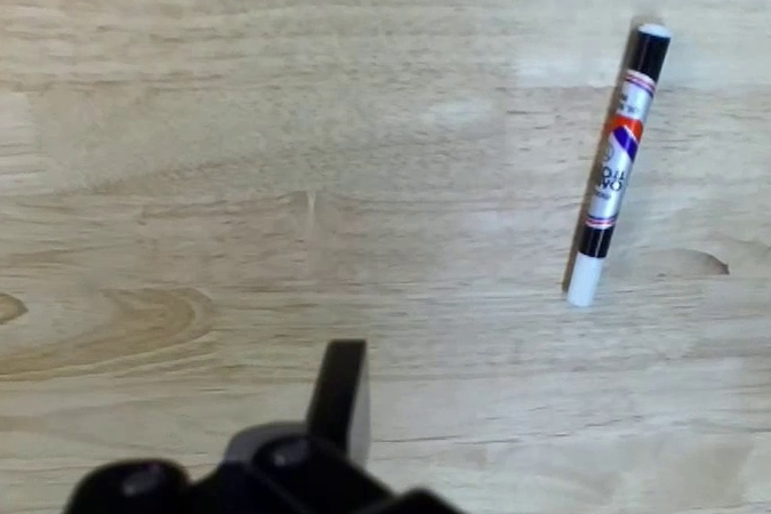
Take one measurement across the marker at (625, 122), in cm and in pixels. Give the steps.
Physical span ≈ 14.7 cm
Opposite edges: (575, 306), (653, 22)
Apparent span = √((653 - 575)² + (306 - 22)²) = 295 px
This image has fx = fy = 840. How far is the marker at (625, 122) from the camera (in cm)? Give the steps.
Depth = focal length × physical span / apparent span = 840 × 14.7 / 295 = 41.9 cm
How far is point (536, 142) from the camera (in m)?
0.423
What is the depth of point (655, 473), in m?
0.505
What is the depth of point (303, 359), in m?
0.456
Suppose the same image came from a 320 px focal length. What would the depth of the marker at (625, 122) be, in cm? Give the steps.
Depth = focal length × physical span / apparent span = 320 × 14.7 / 295 = 15.9 cm
